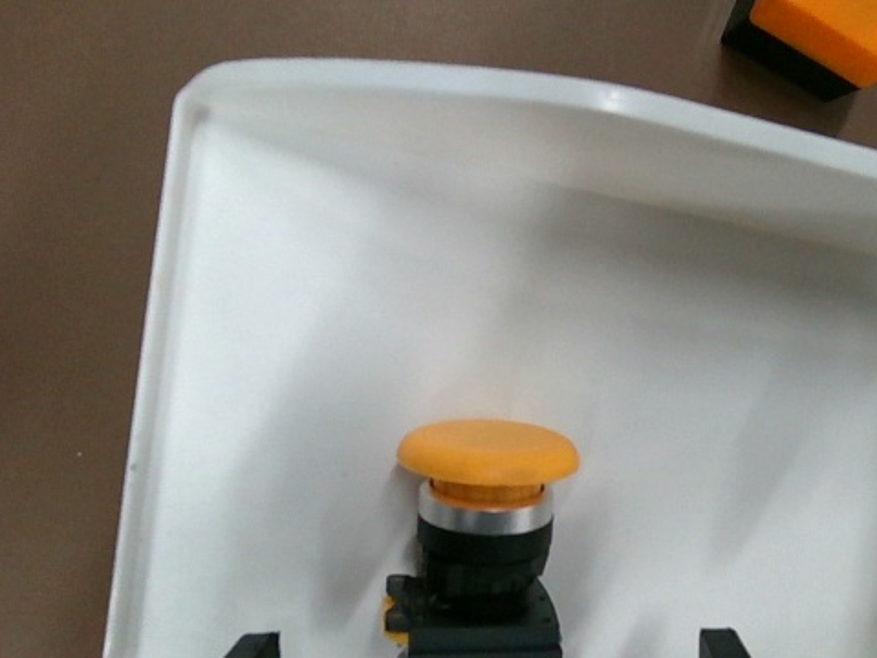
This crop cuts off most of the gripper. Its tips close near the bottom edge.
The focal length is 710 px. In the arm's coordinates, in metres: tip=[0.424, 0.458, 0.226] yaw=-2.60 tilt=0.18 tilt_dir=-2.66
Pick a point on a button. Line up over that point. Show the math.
Button: at (484, 602)
Spot straight below the gripper: (490, 642)
Gap right in the picture ~ -0.002 m
Gap up in the picture ~ 0.015 m
Picture right, in the arm's axes = (cos(yaw), sin(yaw)) = (cos(-2.60), sin(-2.60)) = (-0.857, -0.516)
Picture up, in the arm's axes = (-sin(yaw), cos(yaw)) = (0.516, -0.857)
Move = gap right * picture right + gap up * picture up = -0.002 * (-0.857, -0.516) + 0.015 * (0.516, -0.857) = (0.009, -0.012) m
Target = tip + move = (0.424, 0.458) + (0.009, -0.012) = (0.433, 0.446) m
Distance to move = sqrt(0.009**2 + (-0.012)**2) = 0.015 m
Lined up already (within 0.02 m)? 0.015 < 0.02, so yes
